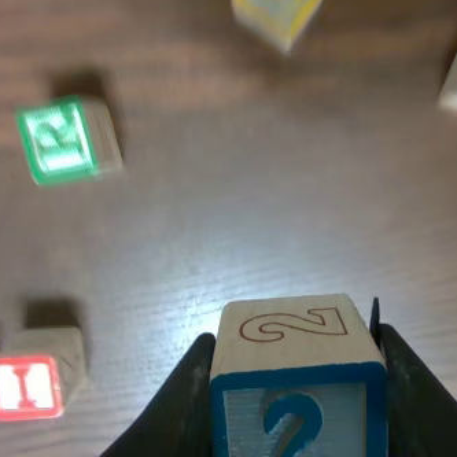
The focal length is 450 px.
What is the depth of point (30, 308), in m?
0.226
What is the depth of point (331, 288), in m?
0.230
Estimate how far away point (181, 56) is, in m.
0.209
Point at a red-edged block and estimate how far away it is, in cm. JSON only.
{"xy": [21, 375], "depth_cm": 20.0}
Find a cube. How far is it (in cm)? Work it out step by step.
Position in the image: (66, 128)
Opposite edges: (24, 151), (113, 128)
Size in pixels = √((113 − 24)² + (151 − 128)²) = 92 px
Real size ≈ 3.8 cm
Distance = focal length × real size ÷ size in pixels = 450 × 3.8 ÷ 92 = 18.6 cm
